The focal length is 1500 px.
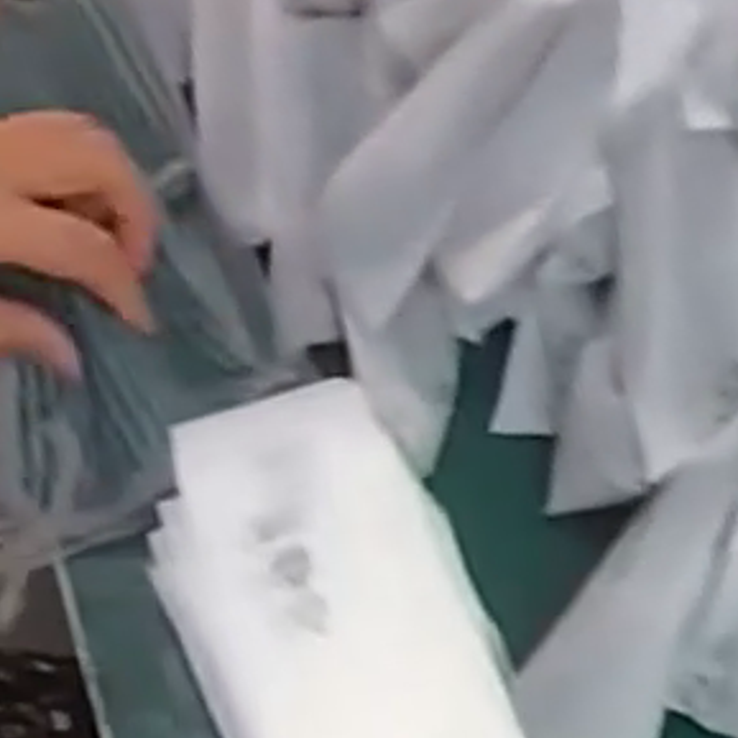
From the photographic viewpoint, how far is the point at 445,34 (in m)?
0.504

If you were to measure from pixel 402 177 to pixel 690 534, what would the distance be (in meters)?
0.149

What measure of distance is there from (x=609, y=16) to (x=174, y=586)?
226mm

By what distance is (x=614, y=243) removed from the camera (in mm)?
495

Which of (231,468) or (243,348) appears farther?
(243,348)

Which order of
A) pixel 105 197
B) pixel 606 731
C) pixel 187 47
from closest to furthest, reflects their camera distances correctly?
pixel 606 731 → pixel 105 197 → pixel 187 47

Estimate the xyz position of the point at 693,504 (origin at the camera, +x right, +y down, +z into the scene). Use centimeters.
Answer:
(10.1, 4.2, 46.3)

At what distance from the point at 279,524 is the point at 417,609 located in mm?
52

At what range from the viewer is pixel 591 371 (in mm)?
486

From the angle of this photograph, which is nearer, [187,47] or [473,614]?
[473,614]

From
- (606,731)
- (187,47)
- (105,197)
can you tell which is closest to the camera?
(606,731)

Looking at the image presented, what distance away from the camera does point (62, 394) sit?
50.1 centimetres

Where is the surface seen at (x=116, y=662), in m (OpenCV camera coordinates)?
(-0.082, 0.095, 0.480)

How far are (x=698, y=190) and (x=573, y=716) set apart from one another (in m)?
0.170

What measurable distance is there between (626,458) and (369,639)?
10.0 cm

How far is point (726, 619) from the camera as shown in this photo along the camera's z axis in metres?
0.457

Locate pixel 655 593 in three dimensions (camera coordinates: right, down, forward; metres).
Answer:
(0.089, 0.070, 0.461)

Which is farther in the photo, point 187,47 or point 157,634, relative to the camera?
point 187,47

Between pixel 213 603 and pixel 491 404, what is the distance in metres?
0.122

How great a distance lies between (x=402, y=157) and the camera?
49.7cm

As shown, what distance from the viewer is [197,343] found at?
52.2cm

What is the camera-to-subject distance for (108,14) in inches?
22.46

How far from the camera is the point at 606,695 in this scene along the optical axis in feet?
1.501
